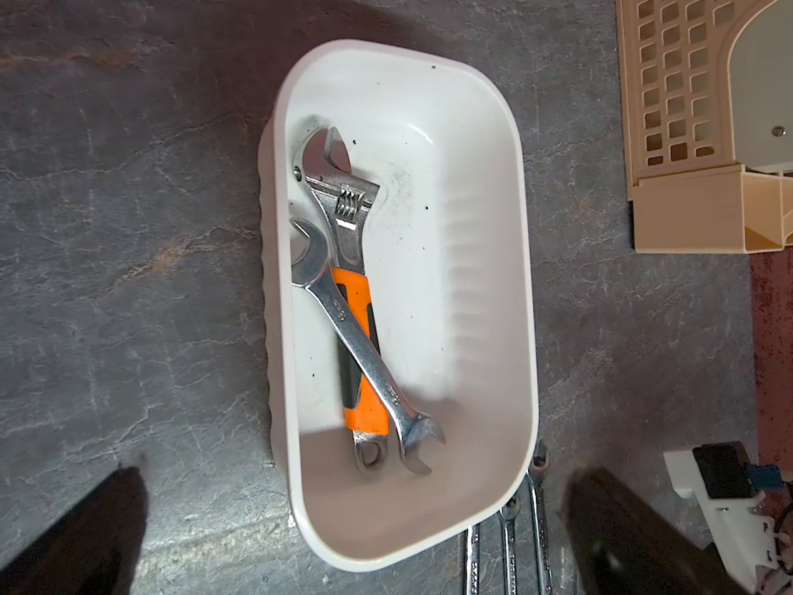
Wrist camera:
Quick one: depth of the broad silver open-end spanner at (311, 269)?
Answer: 25.4 centimetres or so.
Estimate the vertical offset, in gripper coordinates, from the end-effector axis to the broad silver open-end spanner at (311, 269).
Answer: It's 4.1 centimetres down in the gripper's frame.
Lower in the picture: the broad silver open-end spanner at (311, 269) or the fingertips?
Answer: The fingertips are lower in the picture.
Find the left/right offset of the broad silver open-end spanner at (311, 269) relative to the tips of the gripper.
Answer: Around 2.5 centimetres to the left.
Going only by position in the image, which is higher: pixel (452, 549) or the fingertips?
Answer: The fingertips are higher in the image.
